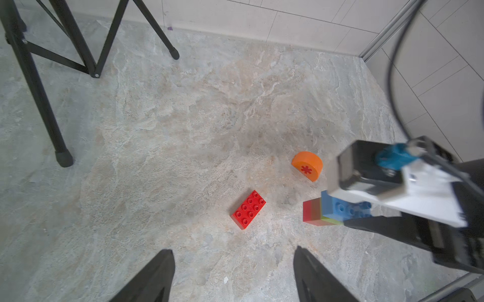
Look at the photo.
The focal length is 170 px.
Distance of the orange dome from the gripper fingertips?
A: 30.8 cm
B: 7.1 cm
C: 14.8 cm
A
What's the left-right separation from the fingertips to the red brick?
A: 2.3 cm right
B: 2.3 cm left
A
